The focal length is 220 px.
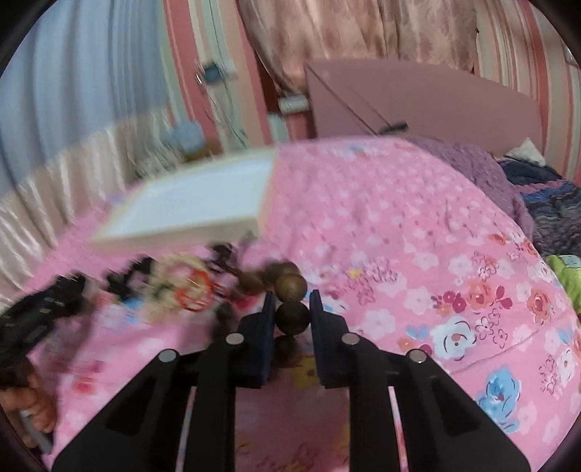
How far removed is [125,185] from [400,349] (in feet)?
3.050

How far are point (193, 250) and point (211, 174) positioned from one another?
0.245 meters

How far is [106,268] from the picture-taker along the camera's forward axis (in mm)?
256

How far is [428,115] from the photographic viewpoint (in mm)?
895

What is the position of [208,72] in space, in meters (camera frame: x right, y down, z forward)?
(-0.423, -0.854, 0.864)

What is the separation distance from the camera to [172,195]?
1.338 feet

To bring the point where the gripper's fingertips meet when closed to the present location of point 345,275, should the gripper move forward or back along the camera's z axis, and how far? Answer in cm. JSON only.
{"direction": "forward", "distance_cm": 5.7}

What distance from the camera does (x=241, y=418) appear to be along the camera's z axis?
105 millimetres

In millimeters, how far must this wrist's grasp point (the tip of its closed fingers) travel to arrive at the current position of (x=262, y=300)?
60

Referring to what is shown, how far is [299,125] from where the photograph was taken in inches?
43.10

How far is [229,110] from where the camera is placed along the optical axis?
1.027 m

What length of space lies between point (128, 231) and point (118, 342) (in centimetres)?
24.9

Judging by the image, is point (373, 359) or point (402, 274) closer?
point (373, 359)

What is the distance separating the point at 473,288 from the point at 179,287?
0.870 ft

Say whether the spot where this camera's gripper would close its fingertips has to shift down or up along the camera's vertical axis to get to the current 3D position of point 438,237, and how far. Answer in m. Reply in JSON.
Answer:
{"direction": "up", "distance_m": 0.037}

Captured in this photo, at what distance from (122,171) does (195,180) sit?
0.490 metres

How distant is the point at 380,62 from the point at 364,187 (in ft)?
3.359

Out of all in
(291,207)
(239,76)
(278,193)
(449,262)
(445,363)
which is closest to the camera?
(445,363)

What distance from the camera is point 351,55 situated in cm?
82.3

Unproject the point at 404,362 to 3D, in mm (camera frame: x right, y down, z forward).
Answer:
(38, 42, 60)

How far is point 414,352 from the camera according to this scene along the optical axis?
6.3 centimetres

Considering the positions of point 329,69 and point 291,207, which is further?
point 329,69

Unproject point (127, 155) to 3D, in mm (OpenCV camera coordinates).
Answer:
(-654, -331, 677)

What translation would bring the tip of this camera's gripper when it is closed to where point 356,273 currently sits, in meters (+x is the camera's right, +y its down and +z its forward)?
(0.055, -0.006, 0.055)

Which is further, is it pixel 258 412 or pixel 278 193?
pixel 278 193

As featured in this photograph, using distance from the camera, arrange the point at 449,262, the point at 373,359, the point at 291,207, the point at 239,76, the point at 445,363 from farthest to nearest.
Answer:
the point at 239,76
the point at 291,207
the point at 449,262
the point at 445,363
the point at 373,359

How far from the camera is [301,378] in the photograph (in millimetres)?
124
